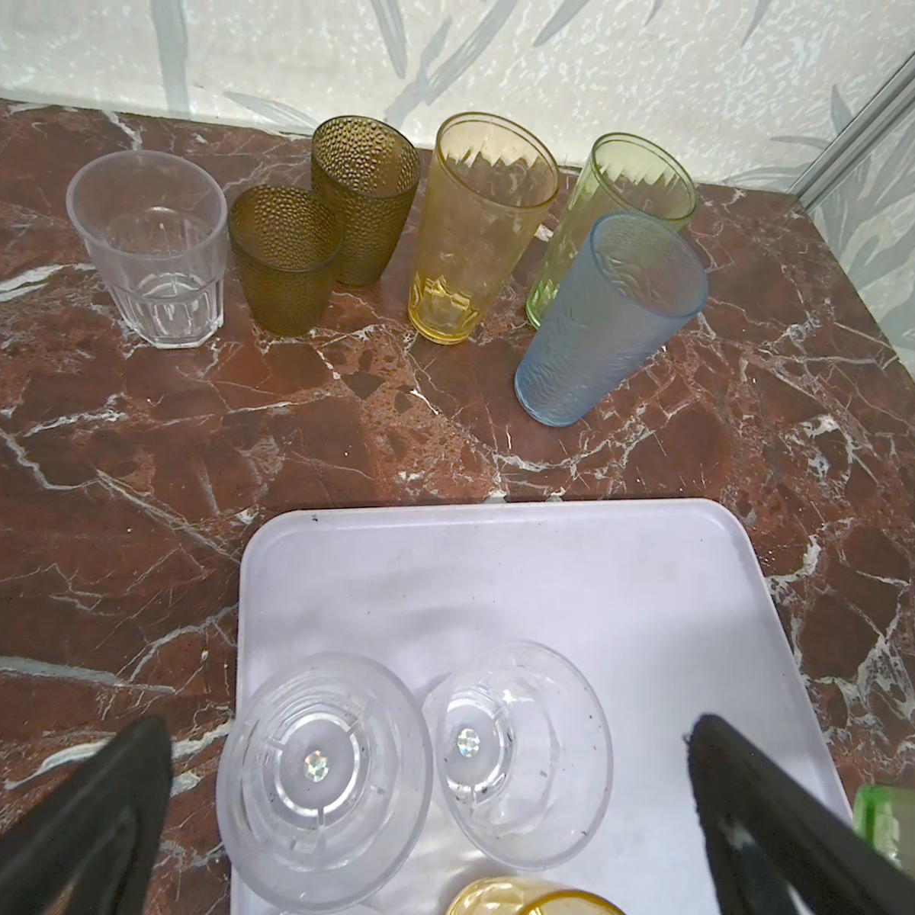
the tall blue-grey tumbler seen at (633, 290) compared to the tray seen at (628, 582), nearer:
The tall blue-grey tumbler.
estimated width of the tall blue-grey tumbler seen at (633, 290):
2.8 in.
